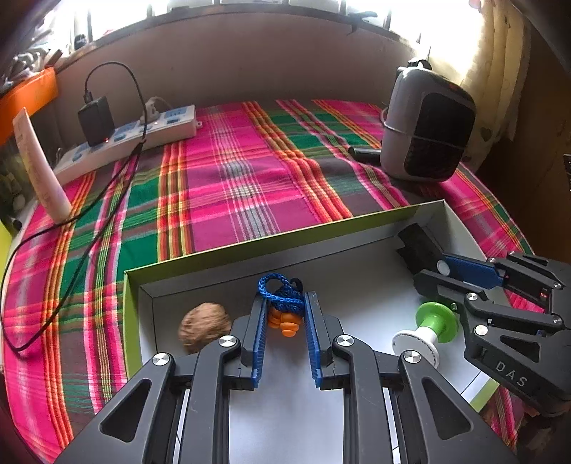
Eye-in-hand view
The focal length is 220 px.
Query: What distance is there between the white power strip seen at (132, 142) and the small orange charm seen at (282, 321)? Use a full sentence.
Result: Measured point to point, the white power strip seen at (132, 142) and the small orange charm seen at (282, 321) are 11.1 inches apart.
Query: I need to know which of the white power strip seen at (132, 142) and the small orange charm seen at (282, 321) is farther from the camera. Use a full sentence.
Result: Comparing the white power strip seen at (132, 142) with the small orange charm seen at (282, 321), the object at greater depth is the white power strip.
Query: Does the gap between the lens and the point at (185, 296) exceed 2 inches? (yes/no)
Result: yes
